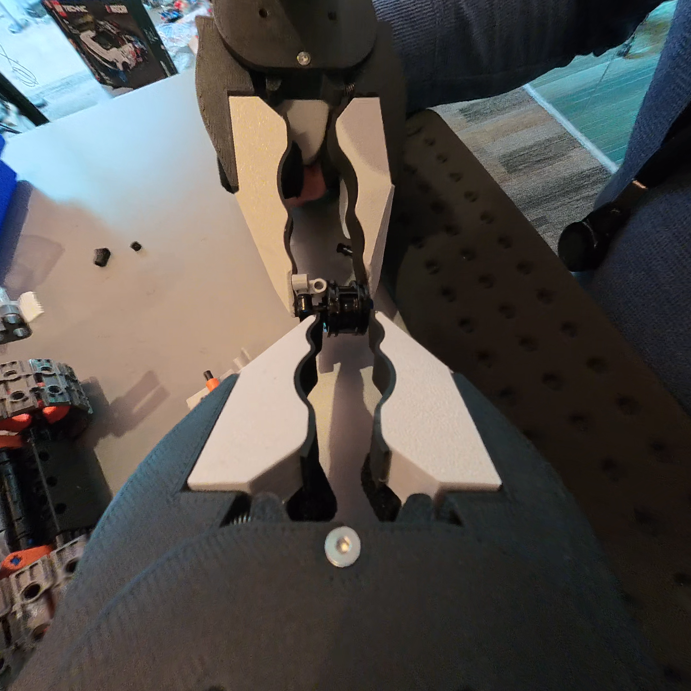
| the point at column 321, row 437 camera depth | 17.2 centimeters |
| the grey table seen at column 131, row 187 camera depth | 28.3 centimeters |
| the black wheel seen at column 346, row 310 camera depth | 14.4 centimeters |
